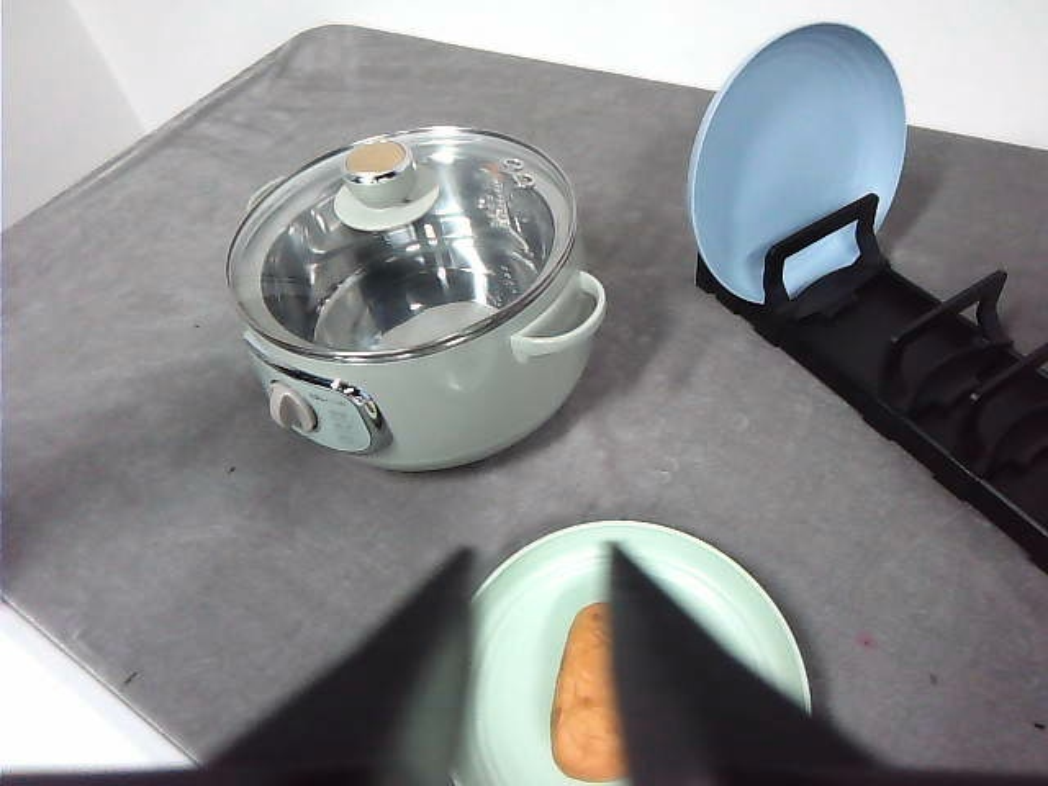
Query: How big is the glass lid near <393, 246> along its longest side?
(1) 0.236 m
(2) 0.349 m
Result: 1
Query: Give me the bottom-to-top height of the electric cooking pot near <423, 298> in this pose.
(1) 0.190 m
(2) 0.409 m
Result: 1
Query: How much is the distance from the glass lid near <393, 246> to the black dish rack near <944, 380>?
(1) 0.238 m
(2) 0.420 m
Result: 2
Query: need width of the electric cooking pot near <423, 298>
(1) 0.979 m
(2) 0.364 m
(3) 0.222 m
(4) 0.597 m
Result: 3
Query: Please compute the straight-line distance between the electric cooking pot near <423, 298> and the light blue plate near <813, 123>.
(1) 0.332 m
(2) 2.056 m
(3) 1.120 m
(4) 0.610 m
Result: 1
